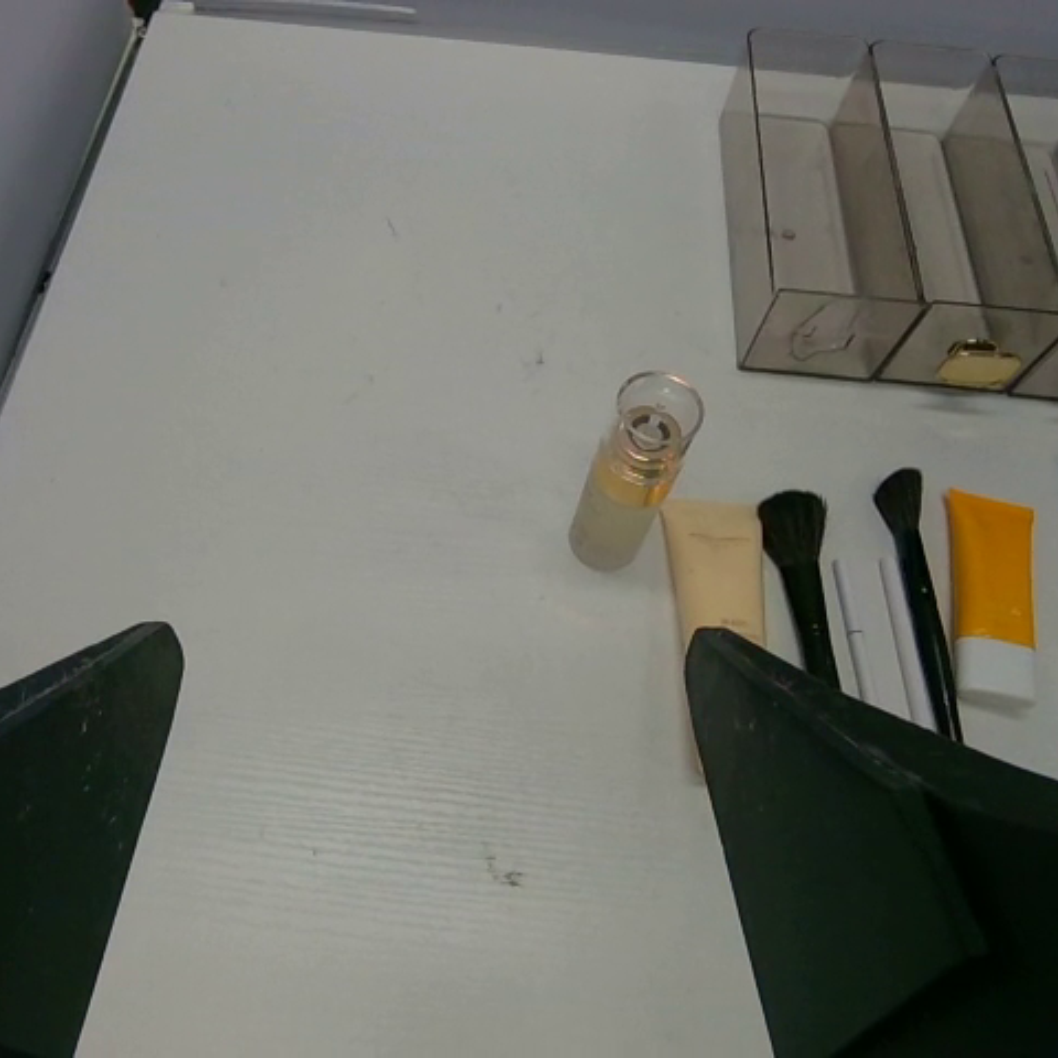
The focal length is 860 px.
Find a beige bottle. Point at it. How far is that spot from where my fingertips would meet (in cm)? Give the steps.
Where the fingertips would meet: at (431, 642), depth ~ 14.9 cm
Beige bottle: at (640, 468), depth ~ 35.3 cm
Forward = object depth - fingertip depth = 35.3 - 14.9 = 20.4 cm
Right of the fingertips ~ 7.8 cm
Down from the fingertips ~ -4.8 cm
Distance = sqrt(forward**2 + right**2 + down**2) = sqrt(20.4**2 + 7.8**2 + (-4.8)**2) = 22.4 cm
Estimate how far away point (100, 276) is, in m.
0.503
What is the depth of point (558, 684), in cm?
40.5
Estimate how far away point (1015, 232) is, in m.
0.534
